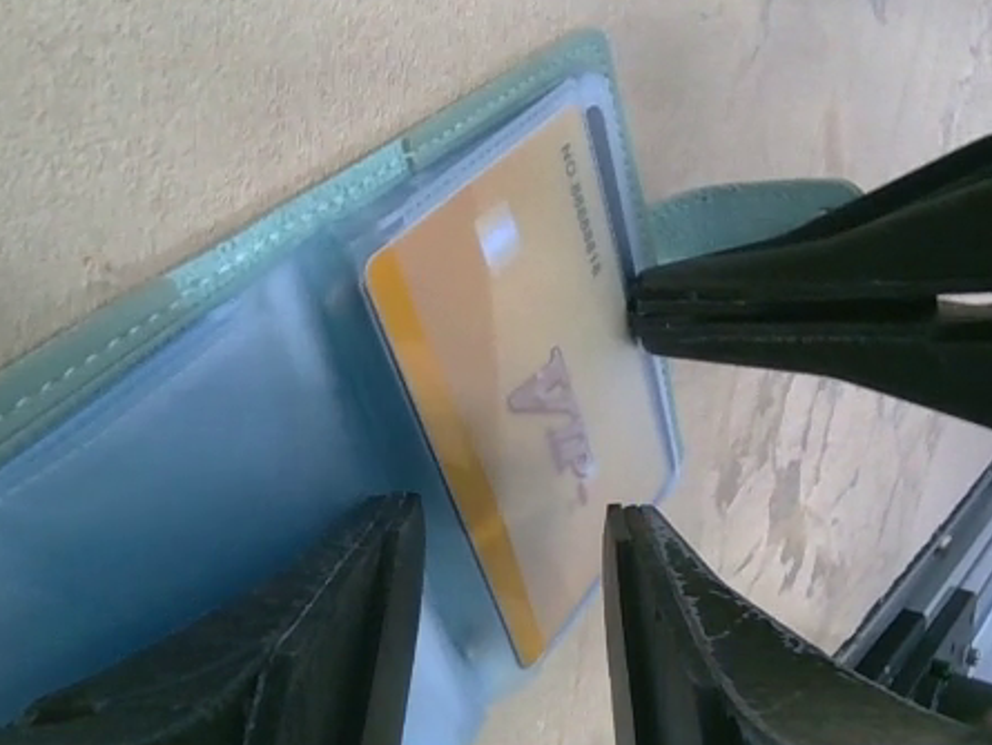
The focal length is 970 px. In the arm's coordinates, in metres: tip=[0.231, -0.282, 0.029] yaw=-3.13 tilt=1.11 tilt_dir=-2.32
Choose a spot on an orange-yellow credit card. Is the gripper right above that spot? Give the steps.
Orange-yellow credit card: pixel (496, 277)
Where the gripper would land: (454, 505)
Offset right in the image ≈ 0.007 m
Offset up in the image ≈ 0.036 m
Image right, in the arm's axes = (cos(yaw), sin(yaw)) = (cos(-3.13), sin(-3.13)) = (-1.000, -0.012)
Image up, in the arm's axes = (-sin(yaw), cos(yaw)) = (0.012, -1.000)
Move = offset right · image right + offset up · image up = 0.007 · (-1.000, -0.012) + 0.036 · (0.012, -1.000) = (-0.007, -0.036) m
Target = tip + move = (0.231, -0.282) + (-0.007, -0.036) = (0.224, -0.318) m
Distance to move = √((-0.007)² + (-0.036)²) = 0.037 m
Lined up (within 0.02 m)? 0.037 ≥ 0.02, so no
